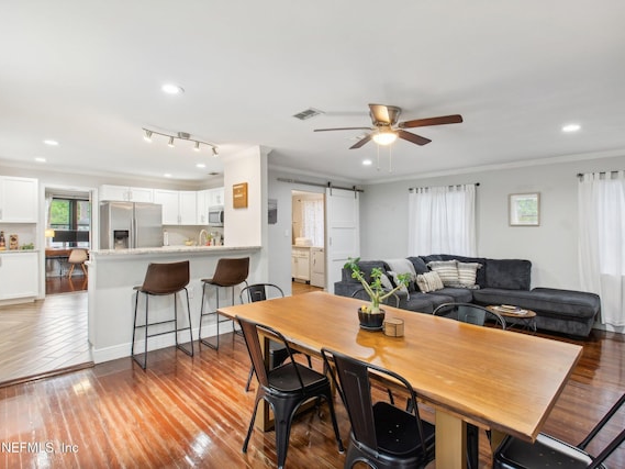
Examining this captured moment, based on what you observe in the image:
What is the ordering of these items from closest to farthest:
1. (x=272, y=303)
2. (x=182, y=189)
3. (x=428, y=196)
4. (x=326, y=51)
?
(x=326, y=51), (x=272, y=303), (x=428, y=196), (x=182, y=189)

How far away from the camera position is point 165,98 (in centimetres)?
276

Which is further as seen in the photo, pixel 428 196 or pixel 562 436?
pixel 428 196

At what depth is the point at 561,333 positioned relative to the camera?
4.33m

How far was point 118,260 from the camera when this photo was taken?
11.2ft

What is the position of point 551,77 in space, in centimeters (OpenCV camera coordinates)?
(176, -115, 244)

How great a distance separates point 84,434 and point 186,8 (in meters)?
2.66

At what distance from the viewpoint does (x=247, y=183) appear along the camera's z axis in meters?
4.60

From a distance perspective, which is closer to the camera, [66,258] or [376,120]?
[376,120]

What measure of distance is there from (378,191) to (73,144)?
18.1 ft

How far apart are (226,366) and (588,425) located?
2940 millimetres

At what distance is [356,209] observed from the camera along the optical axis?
740 cm

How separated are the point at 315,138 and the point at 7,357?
158 inches

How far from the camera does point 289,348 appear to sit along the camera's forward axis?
173 centimetres

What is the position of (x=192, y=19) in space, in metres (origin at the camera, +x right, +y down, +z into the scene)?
(-0.64, -1.15, 1.76)

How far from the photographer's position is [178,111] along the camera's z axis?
3.07 m

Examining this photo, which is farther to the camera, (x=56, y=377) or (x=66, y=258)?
(x=66, y=258)

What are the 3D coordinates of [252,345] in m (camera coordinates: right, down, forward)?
(-0.33, 0.60, 1.78)

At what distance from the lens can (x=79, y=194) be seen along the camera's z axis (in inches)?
351

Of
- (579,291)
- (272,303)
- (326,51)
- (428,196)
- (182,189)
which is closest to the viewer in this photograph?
(326,51)

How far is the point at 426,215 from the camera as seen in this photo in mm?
6342

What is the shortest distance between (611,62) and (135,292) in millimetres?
4483

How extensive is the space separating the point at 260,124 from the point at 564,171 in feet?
14.9
